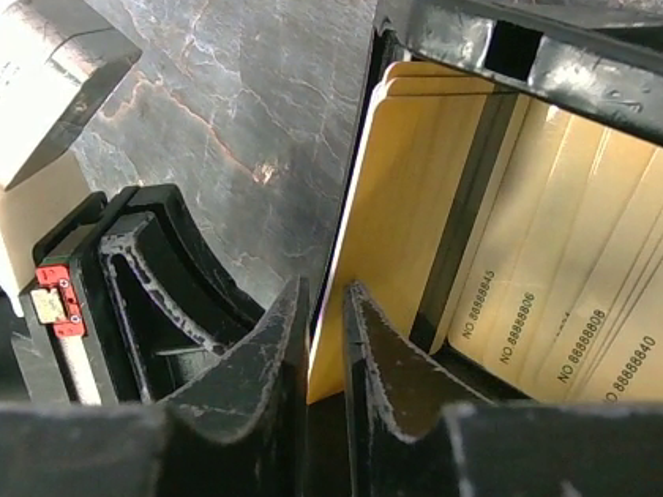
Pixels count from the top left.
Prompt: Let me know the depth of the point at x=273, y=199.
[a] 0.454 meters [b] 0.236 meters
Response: b

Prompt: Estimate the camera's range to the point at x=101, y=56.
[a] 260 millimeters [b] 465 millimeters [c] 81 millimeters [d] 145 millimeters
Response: d

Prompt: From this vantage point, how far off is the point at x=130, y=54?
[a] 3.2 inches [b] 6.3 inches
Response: b

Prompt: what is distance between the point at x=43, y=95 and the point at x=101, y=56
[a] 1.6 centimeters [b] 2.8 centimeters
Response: a

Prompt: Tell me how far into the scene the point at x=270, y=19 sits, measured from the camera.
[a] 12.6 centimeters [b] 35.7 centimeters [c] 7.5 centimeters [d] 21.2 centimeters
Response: d

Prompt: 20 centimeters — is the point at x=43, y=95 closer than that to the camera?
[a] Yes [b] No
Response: a

